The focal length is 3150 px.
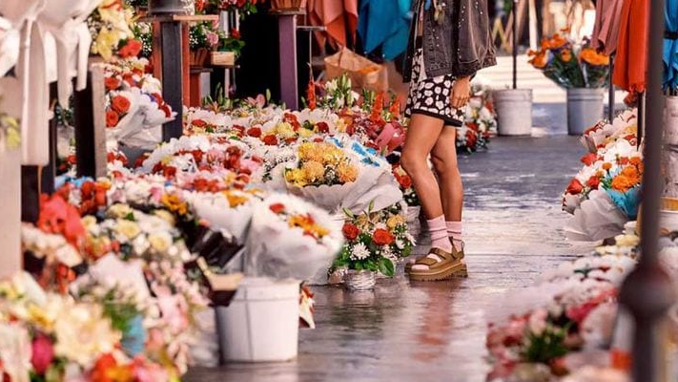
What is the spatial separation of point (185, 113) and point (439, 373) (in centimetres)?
659

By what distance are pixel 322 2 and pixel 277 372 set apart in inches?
467

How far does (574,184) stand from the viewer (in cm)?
1831

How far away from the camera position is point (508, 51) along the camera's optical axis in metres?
60.8

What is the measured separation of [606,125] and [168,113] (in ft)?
23.4

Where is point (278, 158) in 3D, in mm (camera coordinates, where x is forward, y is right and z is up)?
(16127, -307, 168)

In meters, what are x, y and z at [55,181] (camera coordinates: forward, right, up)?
(11.15, -1.00, 0.03)

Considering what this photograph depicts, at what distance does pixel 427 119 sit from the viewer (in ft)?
51.6

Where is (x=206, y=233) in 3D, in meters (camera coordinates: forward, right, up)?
(11.09, -0.47, -0.15)

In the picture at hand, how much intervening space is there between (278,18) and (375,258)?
576 centimetres

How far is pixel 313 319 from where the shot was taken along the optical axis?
44.6ft

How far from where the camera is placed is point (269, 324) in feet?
37.9

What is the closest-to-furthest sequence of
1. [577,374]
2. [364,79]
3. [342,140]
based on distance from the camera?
1. [577,374]
2. [342,140]
3. [364,79]

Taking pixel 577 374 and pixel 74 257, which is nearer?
pixel 577 374

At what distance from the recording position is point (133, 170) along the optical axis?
1469 cm

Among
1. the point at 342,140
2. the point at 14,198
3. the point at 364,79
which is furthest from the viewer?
the point at 364,79

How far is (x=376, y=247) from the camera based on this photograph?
51.9 ft

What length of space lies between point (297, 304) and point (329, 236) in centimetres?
28

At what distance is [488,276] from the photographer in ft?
53.7

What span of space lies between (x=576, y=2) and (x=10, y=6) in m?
49.6

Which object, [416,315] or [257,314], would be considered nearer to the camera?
[257,314]

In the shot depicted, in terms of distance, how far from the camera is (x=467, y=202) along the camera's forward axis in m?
23.6
